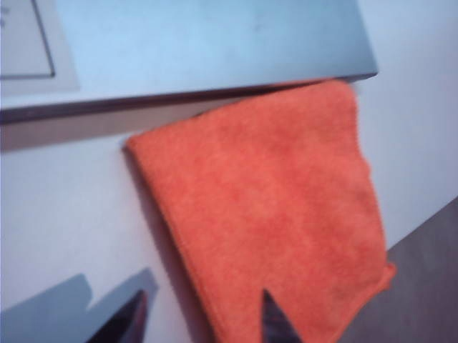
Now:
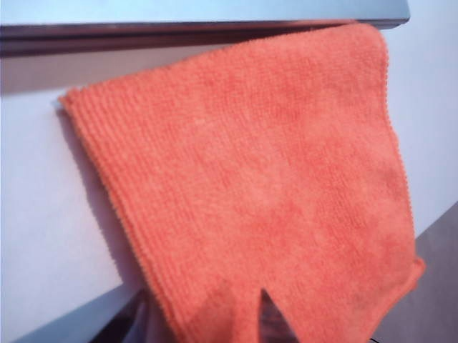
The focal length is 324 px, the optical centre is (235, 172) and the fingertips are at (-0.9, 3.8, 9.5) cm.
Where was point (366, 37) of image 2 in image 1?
[339, 92]
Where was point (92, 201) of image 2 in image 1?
[144, 209]
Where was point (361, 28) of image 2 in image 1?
[334, 85]
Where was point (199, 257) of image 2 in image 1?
[218, 250]
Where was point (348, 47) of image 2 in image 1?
[325, 100]
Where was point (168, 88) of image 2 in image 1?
[196, 132]
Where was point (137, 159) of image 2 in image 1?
[177, 182]
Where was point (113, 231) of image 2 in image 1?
[159, 230]
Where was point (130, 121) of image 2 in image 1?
[172, 155]
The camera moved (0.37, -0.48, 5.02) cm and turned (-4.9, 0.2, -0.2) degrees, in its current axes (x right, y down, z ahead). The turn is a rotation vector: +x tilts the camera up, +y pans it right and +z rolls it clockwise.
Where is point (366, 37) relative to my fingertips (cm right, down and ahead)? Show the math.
Match in image 1: (339, 92)
Lens distortion: small
Without the rotation = (339, 92) rotated by (4.9, -0.2, 0.2) degrees = (341, 62)
Disparity in x = 341 - 366 = -25 px
Pixels from centre = 341 - 235 = 106 px
Depth = (focal length * move right - pixels from centre * move ahead) / disparity = (324 * 0.37 - 106 * 5.02) / (-25) = (119.88 - 532.12) / (-25) = -412.24 / (-25) = 16.5 cm
Right of the camera = (x - centre x) * depth / focal length = (366 - 235) * 16.5 / 324 = 6.7 cm
Down from the camera = (y - centre y) * depth / focal length = (37 - 172) * 16.5 / 324 = -6.9 cm
Offset = (right, down, depth) - fingertips = (6.7, -6.9, 16.5) - (-0.9, 3.8, 9.5) = (7.6, -10.7, 7.0) cm
Between the fingers? no
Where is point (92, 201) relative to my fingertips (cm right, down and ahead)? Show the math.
Match in image 1: (144, 209)
Lens distortion: small
Without the rotation = (144, 209) rotated by (4.9, -0.2, 0.2) degrees = (143, 181)
Disparity in x = 143 - 92 = 51 px
Pixels from centre = 143 - 235 = -92 px
Depth = (focal length * move right - pixels from centre * move ahead) / disparity = (324 * 0.37 - (-92) * 5.02) / 51 = (119.88 - (-461.84)) / 51 = 581.72 / 51 = 11.4 cm
Right of the camera = (x - centre x) * depth / focal length = (92 - 235) * 11.4 / 324 = -5.0 cm
Down from the camera = (y - centre y) * depth / focal length = (201 - 172) * 11.4 / 324 = 1.0 cm
Offset = (right, down, depth) - fingertips = (-5.0, 1.0, 11.4) - (-0.9, 3.8, 9.5) = (-4.1, -2.8, 1.9) cm
Between the fingers? no
